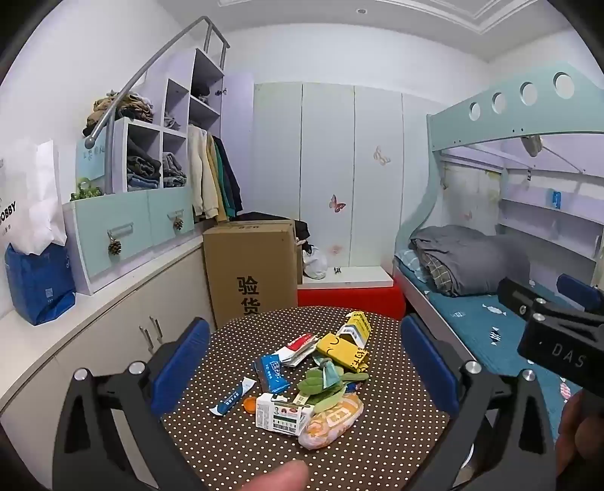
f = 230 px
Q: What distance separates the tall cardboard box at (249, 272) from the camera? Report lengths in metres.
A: around 1.101 metres
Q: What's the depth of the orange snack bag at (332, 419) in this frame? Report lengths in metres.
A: around 0.247 metres
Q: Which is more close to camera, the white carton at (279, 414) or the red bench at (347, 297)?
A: the white carton
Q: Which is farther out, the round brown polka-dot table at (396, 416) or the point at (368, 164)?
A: the point at (368, 164)
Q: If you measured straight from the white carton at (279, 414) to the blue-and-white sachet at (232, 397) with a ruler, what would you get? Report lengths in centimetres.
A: around 9.2 centimetres
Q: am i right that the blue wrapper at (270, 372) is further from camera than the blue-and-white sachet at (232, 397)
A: yes
